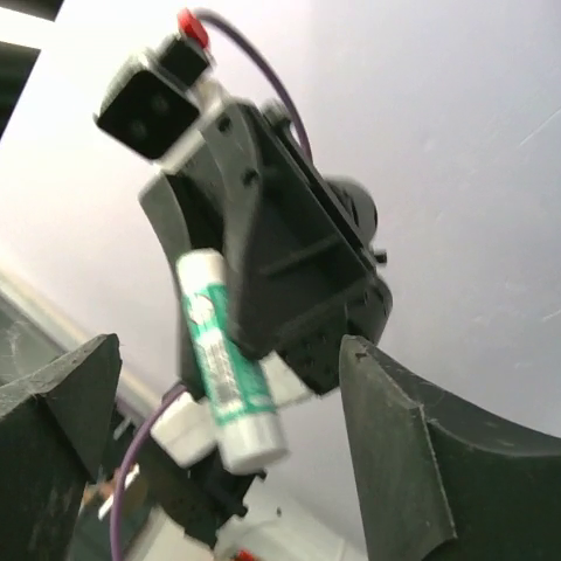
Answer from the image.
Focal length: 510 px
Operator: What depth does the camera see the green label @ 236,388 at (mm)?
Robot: 157 mm
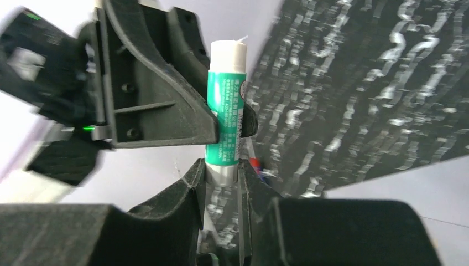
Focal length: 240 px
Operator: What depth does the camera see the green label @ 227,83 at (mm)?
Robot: 116 mm
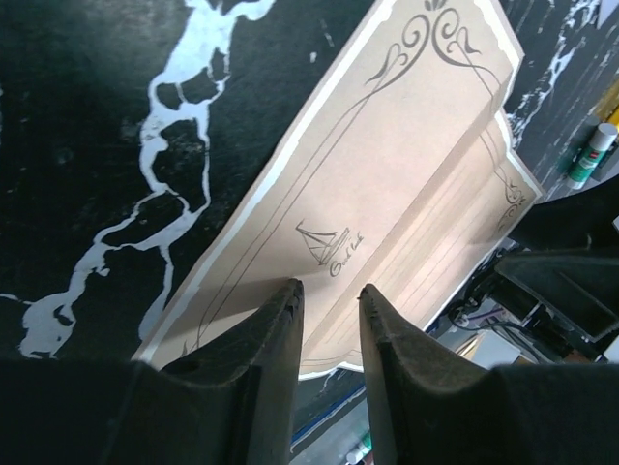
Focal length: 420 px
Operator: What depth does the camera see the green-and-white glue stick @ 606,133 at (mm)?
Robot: 423 mm
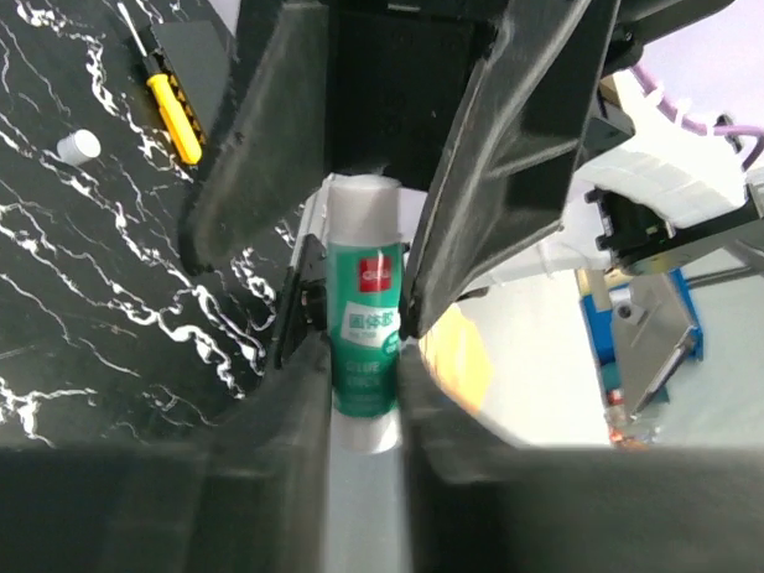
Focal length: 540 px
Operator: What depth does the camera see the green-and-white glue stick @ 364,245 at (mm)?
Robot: 127 mm
